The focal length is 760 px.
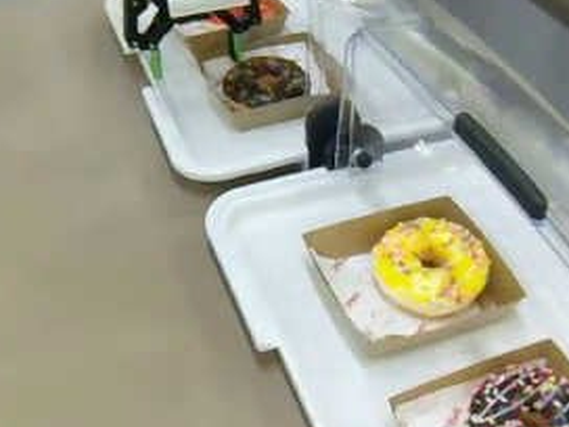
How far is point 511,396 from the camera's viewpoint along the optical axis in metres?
0.506

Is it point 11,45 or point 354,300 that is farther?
point 11,45

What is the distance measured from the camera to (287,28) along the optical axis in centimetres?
95.2

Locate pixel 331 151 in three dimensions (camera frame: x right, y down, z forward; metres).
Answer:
(0.044, -0.057, 0.697)

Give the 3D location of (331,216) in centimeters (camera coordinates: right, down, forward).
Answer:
(4.3, 0.3, 68.6)

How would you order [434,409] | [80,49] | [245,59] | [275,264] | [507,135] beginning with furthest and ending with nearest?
[80,49], [245,59], [275,264], [434,409], [507,135]

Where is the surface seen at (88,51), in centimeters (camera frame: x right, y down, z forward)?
(-25.0, -21.5, 95.3)

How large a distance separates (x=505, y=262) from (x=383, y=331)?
0.121 m

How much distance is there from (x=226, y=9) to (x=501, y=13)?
2536mm

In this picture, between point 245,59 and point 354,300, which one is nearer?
point 354,300

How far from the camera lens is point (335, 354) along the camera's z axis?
575mm

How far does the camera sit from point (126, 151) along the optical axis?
786 mm

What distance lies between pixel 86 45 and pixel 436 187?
1.676ft

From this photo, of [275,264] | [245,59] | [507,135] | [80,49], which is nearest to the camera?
[507,135]

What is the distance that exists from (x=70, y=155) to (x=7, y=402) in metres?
0.316

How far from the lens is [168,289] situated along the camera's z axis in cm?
63.9

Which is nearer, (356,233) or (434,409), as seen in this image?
(434,409)

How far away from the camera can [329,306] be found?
611 millimetres

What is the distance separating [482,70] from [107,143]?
1.379ft

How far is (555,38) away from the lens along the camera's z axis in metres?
2.820

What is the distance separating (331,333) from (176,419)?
0.456 ft

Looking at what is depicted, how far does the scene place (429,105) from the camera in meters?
0.515

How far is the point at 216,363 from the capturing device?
58.1 centimetres
